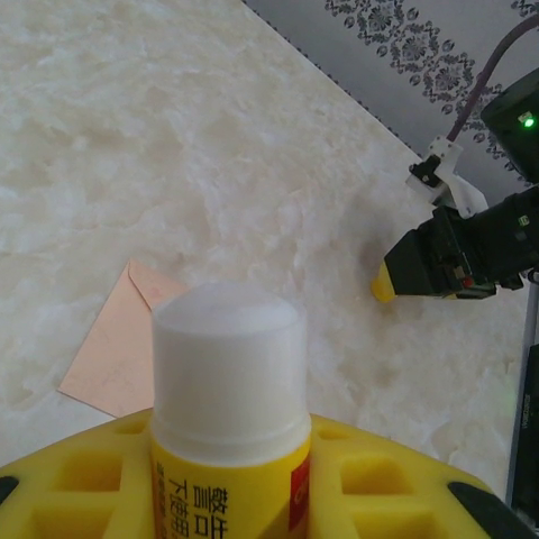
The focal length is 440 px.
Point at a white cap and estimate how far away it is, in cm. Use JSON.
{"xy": [229, 339], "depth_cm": 5.8}
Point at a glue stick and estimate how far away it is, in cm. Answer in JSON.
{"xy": [229, 420], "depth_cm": 5.9}
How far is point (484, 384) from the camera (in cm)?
45.0
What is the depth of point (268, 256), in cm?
40.4
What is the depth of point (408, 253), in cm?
38.0
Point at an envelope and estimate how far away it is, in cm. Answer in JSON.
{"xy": [109, 376], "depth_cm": 29.6}
